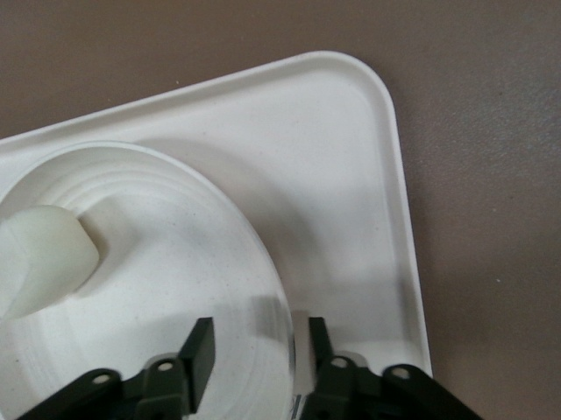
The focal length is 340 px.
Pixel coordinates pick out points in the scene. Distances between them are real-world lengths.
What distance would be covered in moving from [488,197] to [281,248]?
0.324 feet

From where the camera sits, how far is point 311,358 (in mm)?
146

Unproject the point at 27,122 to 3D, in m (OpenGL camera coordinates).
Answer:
(-0.164, 0.057, -0.215)

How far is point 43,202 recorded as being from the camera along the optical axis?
190 mm

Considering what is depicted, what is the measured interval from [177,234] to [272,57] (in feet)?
0.350

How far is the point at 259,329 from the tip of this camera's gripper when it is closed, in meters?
0.012

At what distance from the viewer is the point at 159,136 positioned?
187 mm

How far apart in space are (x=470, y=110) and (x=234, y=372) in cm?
17.5

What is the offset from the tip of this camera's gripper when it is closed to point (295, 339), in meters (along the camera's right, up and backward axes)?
(0.018, -0.007, -0.012)

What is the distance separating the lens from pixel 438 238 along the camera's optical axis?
0.157 meters

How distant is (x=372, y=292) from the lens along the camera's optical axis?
16.4 cm

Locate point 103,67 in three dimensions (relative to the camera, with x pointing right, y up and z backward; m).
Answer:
(-0.106, 0.085, -0.198)

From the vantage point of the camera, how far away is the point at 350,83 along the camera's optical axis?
15.8 centimetres

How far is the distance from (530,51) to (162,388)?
0.191 metres

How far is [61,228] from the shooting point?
17.8cm

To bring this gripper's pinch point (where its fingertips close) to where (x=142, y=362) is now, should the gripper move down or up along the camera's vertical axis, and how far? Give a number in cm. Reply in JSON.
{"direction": "down", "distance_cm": 3.0}

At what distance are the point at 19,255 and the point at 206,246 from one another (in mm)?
87

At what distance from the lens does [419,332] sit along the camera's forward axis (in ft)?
0.517

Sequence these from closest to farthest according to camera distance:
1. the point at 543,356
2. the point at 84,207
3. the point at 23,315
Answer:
the point at 543,356 < the point at 23,315 < the point at 84,207

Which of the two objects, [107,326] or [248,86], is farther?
[107,326]

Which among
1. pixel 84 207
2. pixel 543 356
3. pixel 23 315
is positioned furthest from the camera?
pixel 84 207

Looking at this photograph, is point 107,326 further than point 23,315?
Yes

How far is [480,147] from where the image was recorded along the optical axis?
150 mm

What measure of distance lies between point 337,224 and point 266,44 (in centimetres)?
9.8

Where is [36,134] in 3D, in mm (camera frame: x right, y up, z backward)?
(-148, 46, -202)

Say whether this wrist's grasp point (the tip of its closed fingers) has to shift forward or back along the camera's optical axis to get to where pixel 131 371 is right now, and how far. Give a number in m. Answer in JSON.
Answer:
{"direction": "forward", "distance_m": 0.039}

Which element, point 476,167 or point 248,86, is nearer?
point 476,167
